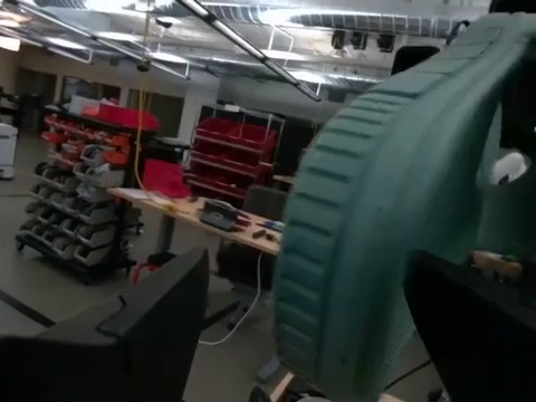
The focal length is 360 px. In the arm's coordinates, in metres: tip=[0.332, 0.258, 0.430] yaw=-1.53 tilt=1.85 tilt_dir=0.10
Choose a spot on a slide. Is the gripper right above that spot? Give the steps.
Slide: at (393, 212)
Spot straight below the gripper: (287, 342)
Error right in the picture ~ 0.016 m
Error up in the picture ~ -0.017 m, ignoring height (the point only appears above the landing spot because of the viewpoint)
Picture right, in the arm's axes = (cos(yaw), sin(yaw)) = (cos(-1.53), sin(-1.53)) = (0.041, -0.999)
Picture up, in the arm's axes = (-sin(yaw), cos(yaw)) = (0.999, 0.041)
Move = error right * picture right + error up * picture up = 0.016 * (0.041, -0.999) + (-0.017) * (0.999, 0.041) = (-0.016, -0.017) m
New position = tip + move = (0.332, 0.258) + (-0.016, -0.017) = (0.316, 0.241) m
Length of the move = sqrt((-0.016)**2 + (-0.017)**2) = 0.023 m
Lined up (within 0.02 m)? 0.023 >= 0.02, so no
